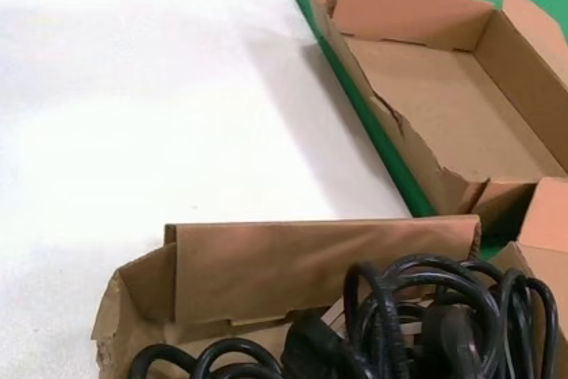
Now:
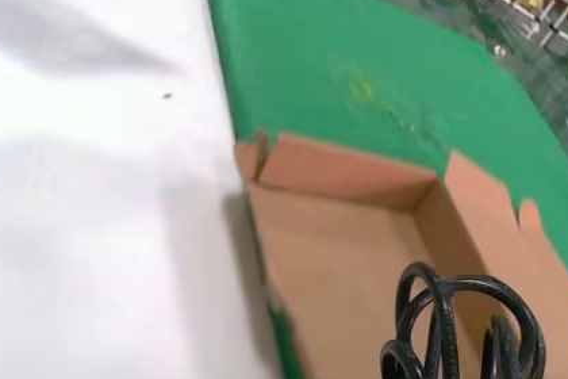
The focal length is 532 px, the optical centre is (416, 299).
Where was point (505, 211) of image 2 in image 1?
[560, 47]
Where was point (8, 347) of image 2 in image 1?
[160, 169]
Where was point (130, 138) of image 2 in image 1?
[203, 2]
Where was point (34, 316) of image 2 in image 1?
[172, 145]
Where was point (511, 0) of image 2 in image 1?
out of view
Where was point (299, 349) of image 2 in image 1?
[414, 144]
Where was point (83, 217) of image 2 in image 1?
[185, 67]
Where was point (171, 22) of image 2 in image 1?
out of view
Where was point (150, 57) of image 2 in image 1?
out of view
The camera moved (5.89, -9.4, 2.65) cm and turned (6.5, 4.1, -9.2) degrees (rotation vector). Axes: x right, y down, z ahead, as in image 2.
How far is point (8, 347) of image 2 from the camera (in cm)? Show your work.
Match in image 1: (160, 169)
Lens distortion: too large to triangulate
Depth ≈ 28.7 cm
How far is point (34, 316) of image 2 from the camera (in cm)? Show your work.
Match in image 1: (172, 145)
Lens distortion: too large to triangulate
Depth ≈ 30.3 cm
